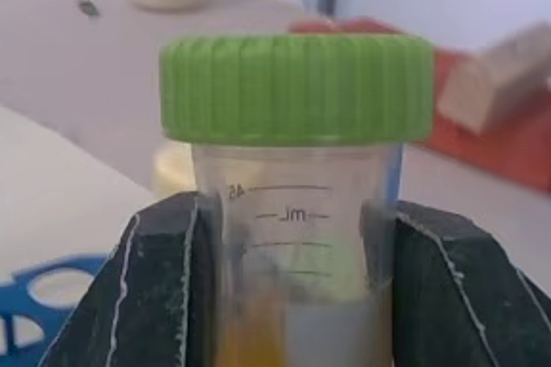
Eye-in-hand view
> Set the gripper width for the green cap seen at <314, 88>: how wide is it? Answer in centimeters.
Roughly 1.2 cm
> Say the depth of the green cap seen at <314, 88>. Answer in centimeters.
Roughly 8.0 cm
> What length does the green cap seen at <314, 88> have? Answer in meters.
Roughly 0.031 m
